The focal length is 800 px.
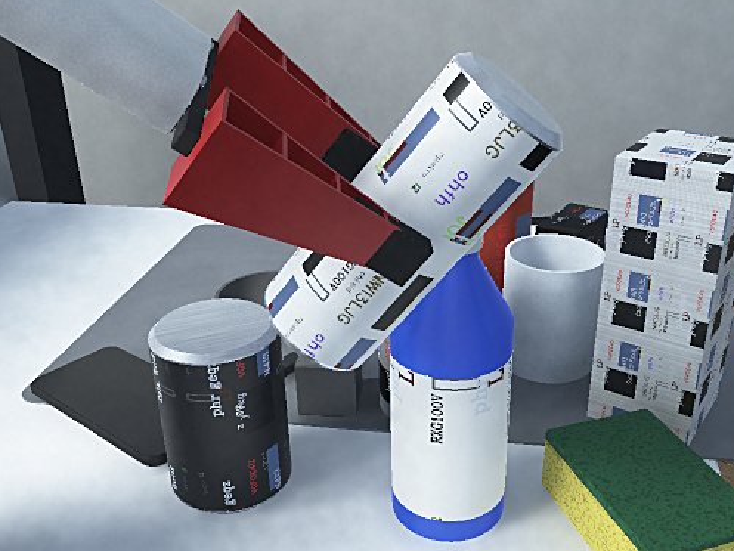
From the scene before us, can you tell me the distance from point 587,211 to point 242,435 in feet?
1.51

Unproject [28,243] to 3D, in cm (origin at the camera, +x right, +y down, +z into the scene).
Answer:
(-36.3, -3.5, 87.9)

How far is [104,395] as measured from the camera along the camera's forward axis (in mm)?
581

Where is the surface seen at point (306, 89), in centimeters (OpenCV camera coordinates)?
(-2.4, -7.4, 32.1)

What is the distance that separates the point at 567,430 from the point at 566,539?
0.06 m

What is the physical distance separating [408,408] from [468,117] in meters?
0.19

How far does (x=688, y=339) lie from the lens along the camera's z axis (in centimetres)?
48.4

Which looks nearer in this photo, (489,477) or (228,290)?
(489,477)

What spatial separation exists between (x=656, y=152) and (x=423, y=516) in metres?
0.25

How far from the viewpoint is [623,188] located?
1.562 ft

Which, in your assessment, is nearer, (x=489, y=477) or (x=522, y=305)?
(x=489, y=477)

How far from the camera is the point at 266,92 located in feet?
1.05

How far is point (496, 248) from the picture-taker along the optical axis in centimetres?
69.4

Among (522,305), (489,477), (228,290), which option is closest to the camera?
(489,477)

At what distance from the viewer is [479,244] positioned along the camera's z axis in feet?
1.31

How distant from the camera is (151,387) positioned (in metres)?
0.59

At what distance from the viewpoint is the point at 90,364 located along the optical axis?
0.62 m

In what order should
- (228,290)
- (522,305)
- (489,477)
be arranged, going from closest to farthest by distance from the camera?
1. (489,477)
2. (522,305)
3. (228,290)

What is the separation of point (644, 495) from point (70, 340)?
0.48m

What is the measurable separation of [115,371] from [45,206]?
45.4 centimetres

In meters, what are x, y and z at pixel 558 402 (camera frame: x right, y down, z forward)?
(0.138, 0.091, 0.567)

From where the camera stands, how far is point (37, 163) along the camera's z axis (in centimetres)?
160.1
